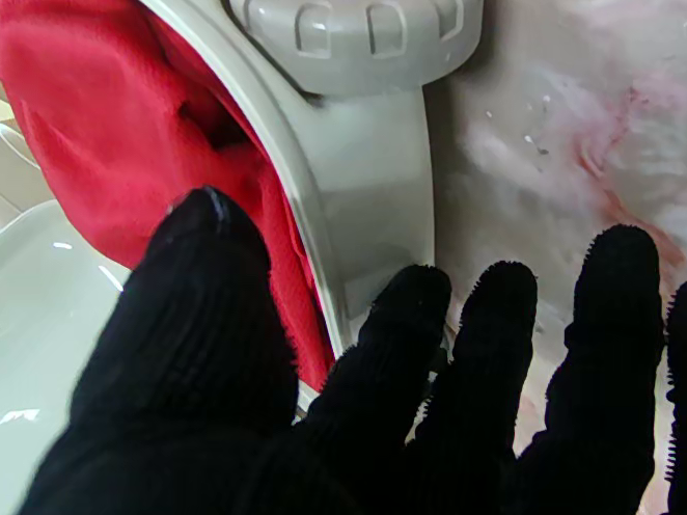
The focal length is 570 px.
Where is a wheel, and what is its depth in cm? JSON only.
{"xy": [354, 1], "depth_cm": 11.6}
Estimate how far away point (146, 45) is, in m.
0.146
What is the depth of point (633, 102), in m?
0.130
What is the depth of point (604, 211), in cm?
15.5
